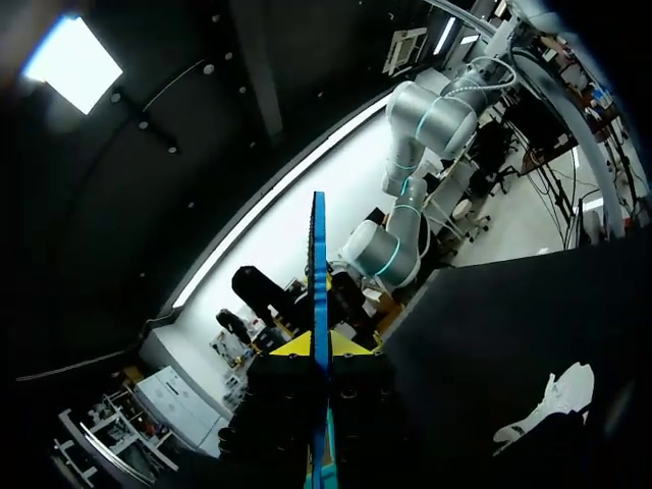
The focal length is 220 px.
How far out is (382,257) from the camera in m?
0.43

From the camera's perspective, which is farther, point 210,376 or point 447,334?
point 210,376

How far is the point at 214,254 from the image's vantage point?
2878mm

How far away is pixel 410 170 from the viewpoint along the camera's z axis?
0.49 meters

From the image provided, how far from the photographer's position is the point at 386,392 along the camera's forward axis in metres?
0.07

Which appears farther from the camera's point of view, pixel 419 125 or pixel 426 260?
pixel 426 260

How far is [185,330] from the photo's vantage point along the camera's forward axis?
3117 millimetres

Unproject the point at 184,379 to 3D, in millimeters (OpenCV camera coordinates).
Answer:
(-2163, 2014, 2369)

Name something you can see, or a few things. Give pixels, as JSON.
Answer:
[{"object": "shoe", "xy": [545, 409]}]

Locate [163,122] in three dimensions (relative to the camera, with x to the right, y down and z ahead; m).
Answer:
(-1.596, -1.264, 1.404)

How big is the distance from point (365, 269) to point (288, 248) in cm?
288.0

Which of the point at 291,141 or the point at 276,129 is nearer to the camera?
the point at 276,129

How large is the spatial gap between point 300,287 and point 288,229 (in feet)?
3.17

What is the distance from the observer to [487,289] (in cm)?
51.3

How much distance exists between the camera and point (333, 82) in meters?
3.02

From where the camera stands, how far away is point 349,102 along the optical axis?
330.1 cm

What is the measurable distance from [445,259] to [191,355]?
432.3cm

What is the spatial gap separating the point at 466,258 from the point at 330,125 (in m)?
2.92
